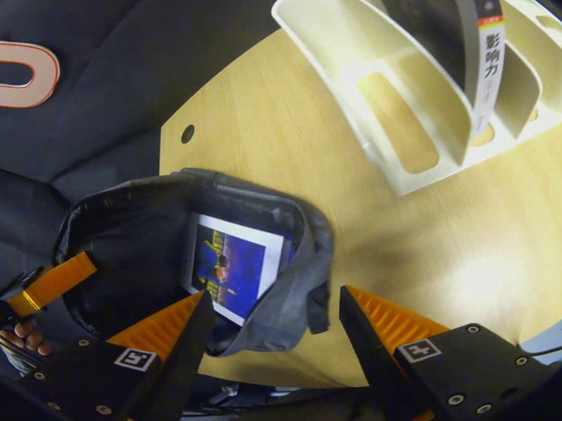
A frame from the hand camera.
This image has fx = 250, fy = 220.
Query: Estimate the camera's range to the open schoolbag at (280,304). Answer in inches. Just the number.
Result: 11.1
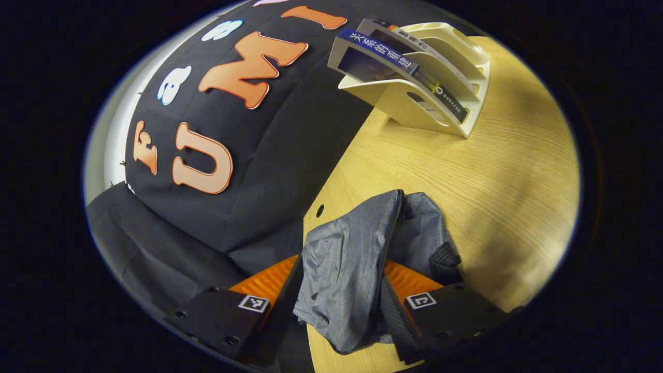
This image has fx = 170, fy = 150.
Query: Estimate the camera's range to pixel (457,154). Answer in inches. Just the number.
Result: 7.7
